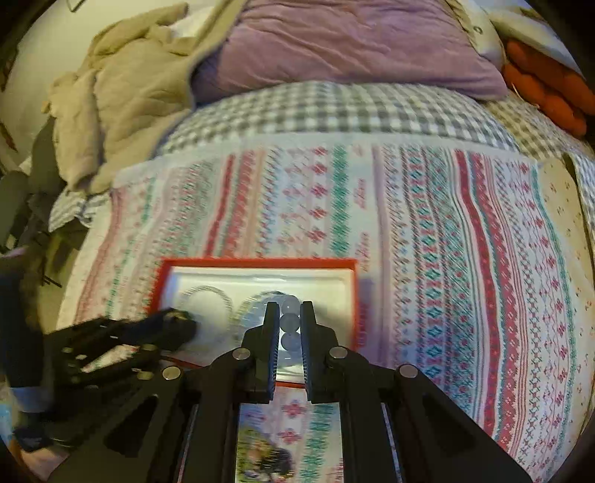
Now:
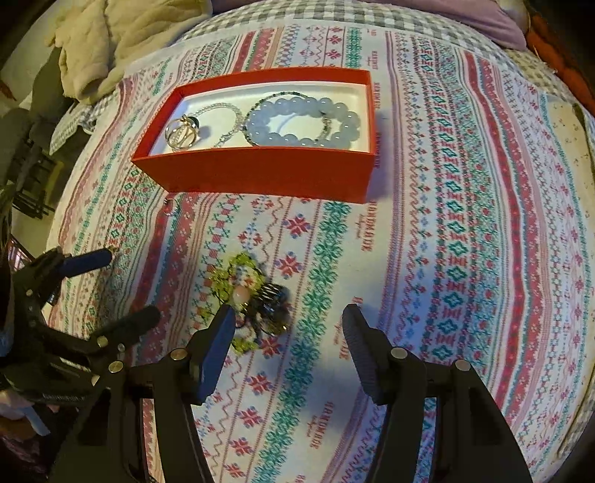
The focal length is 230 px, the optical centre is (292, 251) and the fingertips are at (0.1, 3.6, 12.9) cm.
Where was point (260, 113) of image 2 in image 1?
[250, 315]
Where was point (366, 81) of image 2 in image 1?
[352, 266]
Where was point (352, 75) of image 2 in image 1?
[337, 262]
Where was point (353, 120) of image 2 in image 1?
[339, 316]
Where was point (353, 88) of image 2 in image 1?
[339, 277]
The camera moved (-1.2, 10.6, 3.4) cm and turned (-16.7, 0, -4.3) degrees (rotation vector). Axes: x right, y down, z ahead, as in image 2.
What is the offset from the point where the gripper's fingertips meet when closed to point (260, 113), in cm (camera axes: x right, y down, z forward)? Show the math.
Same point in image 1: (250, 315)
Lens distortion: too large to triangulate
Depth: about 15.7 cm
Right of the camera: about -2.5 cm
Down from the camera: about -11.0 cm
Offset = (right, down, depth) - fingertips = (-2.5, -11.0, 15.7) - (0.1, 3.6, 12.9) = (-2.6, -14.6, 2.8) cm
Between the fingers? no
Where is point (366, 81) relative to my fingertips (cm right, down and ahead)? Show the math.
Same point in image 1: (352, 266)
Lens distortion: too large to triangulate
Depth: about 14.2 cm
Right of the camera: about 6.1 cm
Down from the camera: about -13.9 cm
Offset = (right, down, depth) - fingertips = (6.1, -13.9, 14.2) - (0.1, 3.6, 12.9) = (6.0, -17.5, 1.3) cm
Between the fingers? no
